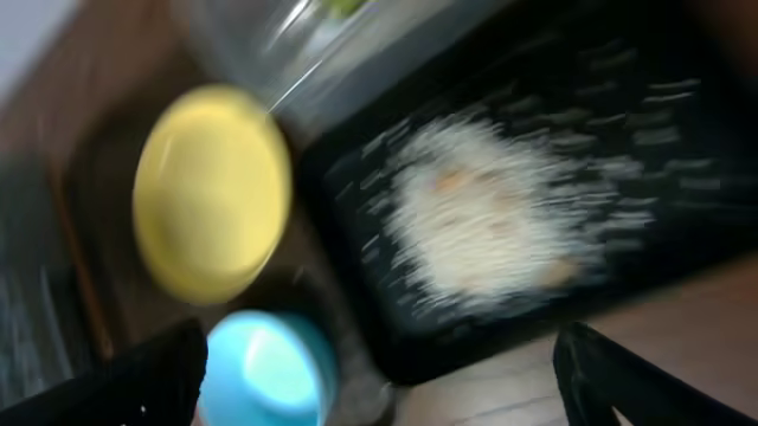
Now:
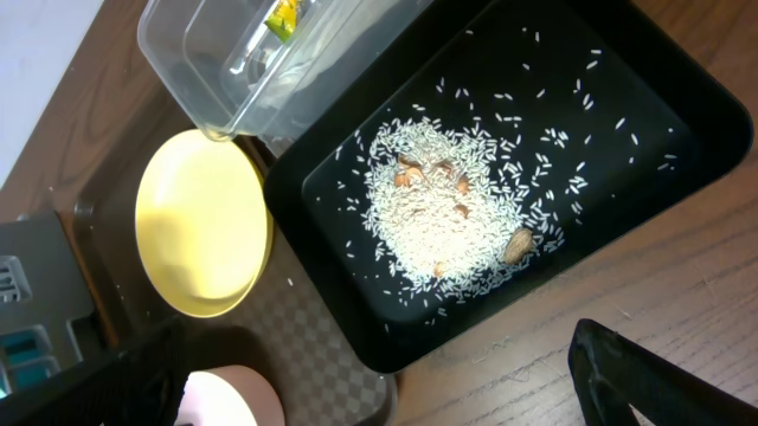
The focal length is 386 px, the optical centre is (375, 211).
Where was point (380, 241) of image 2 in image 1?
[400, 249]
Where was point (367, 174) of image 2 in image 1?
[397, 177]
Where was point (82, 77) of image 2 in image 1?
[92, 18]
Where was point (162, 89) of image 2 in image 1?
[184, 46]
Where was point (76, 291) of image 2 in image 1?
[56, 248]
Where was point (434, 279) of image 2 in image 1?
[457, 295]
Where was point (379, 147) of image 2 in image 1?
[418, 149]
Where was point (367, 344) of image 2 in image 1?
[378, 353]
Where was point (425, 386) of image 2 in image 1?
[430, 402]
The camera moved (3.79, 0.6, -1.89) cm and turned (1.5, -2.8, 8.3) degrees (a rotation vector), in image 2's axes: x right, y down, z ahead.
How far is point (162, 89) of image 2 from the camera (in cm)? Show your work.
Same point in image 1: (184, 46)
Lens distortion: small
Without the rotation = (184, 46) rotated by (-1.5, 2.8, -8.3) degrees = (188, 88)
Shift in x = 188 - 162 = 26 px
Pixels from centre = 188 - 375 = -187 px
Depth = (focal length · move right - pixels from centre · move ahead) / shift = (386 · 3.79 - (-187) · (-1.89)) / 26 = (1462.94 - 353.43) / 26 = 1109.51 / 26 = 42.7 cm
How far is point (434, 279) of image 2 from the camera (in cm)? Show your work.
Same point in image 1: (457, 295)
Lens distortion: small
Without the rotation = (457, 295) rotated by (-1.5, 2.8, -8.3) degrees = (490, 292)
Shift in x = 490 - 434 = 56 px
Pixels from centre = 490 - 375 = 115 px
Depth = (focal length · move right - pixels from centre · move ahead) / shift = (386 · 3.79 - 115 · (-1.89)) / 56 = (1462.94 - (-217.35)) / 56 = 1680.29 / 56 = 30.0 cm
